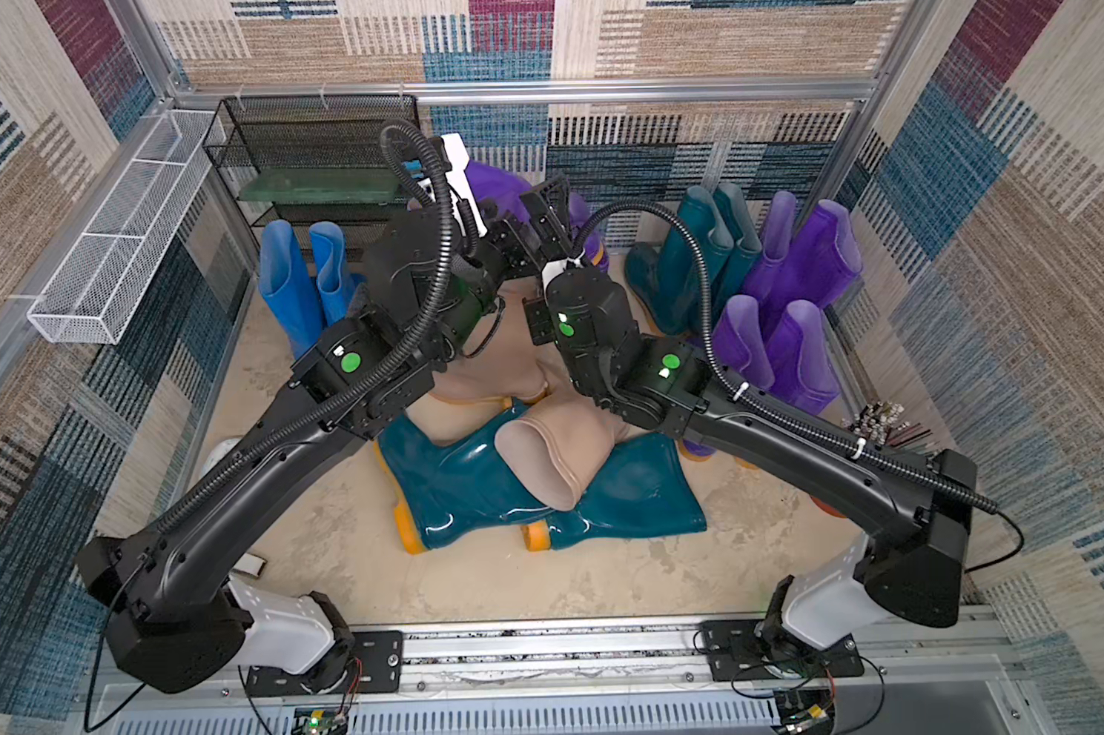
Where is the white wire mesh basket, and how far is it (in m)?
(92, 292), 0.719 m
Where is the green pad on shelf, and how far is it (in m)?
(268, 185), 0.997 m
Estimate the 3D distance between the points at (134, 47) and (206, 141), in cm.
17.8
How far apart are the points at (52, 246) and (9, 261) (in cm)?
5.8
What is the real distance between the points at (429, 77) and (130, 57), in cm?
46.0
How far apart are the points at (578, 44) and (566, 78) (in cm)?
6.3
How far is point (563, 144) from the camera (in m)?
1.072
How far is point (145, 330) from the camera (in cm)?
88.8
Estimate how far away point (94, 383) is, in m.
0.779
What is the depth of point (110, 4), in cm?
82.0
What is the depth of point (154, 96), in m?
0.928
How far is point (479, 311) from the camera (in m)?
0.467
